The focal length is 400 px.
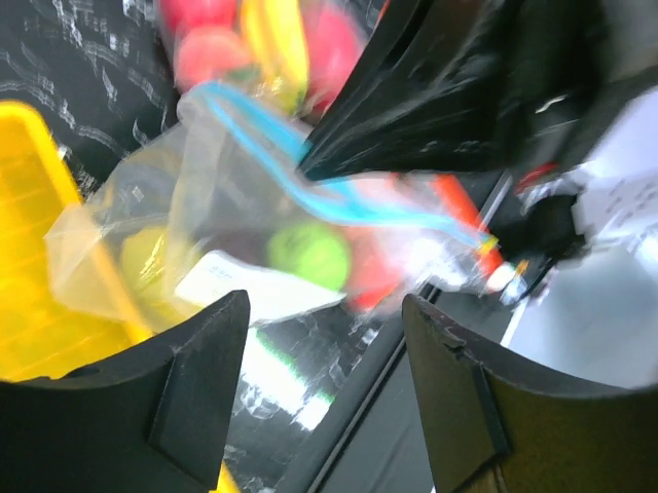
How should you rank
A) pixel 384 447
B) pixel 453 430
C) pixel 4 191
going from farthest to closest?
pixel 384 447
pixel 4 191
pixel 453 430

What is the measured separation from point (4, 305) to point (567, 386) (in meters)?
0.40

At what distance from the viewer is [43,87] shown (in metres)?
0.37

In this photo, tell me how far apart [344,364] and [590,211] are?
0.32m

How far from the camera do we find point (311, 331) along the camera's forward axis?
0.44 m

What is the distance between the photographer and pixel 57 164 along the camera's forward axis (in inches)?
12.10

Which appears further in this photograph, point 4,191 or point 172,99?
point 172,99

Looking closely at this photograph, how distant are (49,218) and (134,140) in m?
0.11

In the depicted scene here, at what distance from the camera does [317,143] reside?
160mm

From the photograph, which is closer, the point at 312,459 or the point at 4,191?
the point at 4,191

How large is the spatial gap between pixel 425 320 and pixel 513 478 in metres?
0.06

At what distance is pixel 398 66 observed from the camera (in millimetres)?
120

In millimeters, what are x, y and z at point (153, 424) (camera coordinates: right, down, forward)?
(-34, 34, 77)

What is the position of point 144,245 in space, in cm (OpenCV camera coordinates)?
(-11.7, -0.3, 25.0)

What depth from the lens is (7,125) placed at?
0.31 meters

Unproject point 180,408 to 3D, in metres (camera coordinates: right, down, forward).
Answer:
(-0.033, 0.035, 0.088)

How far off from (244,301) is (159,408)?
6.8 centimetres

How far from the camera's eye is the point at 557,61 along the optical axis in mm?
100

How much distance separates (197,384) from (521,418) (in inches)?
2.88

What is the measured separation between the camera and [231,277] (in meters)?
0.24

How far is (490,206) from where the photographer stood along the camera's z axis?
0.60 meters

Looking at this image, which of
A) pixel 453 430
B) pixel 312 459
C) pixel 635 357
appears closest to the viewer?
pixel 453 430

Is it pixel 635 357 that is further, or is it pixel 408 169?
pixel 635 357
